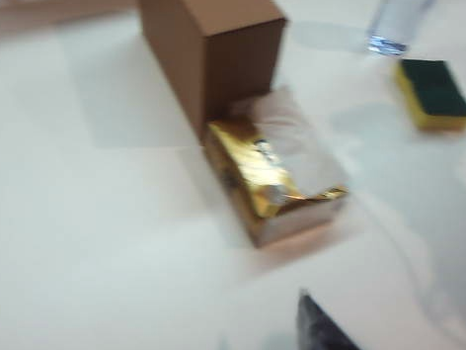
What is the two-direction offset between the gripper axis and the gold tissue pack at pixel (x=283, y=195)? right: 106 mm and down: 191 mm
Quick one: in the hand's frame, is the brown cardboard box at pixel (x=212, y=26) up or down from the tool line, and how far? down: 41 mm
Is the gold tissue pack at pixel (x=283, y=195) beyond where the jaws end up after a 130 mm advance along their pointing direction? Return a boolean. true
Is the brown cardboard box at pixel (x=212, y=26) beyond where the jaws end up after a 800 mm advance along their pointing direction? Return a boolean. false
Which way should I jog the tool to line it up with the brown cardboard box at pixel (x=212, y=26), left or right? right
